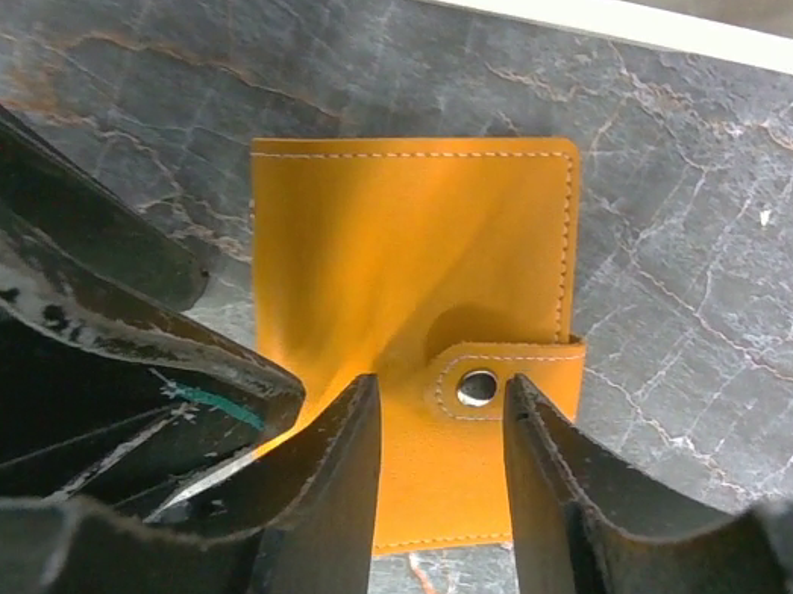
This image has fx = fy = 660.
[request] Is the small orange-tan folding card holder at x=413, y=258 within 1 cm of the gripper's line of approach?
[reply] No
[request] How far should the end effector advance along its axis to be level with the small orange-tan folding card holder?
[reply] 1.9 cm
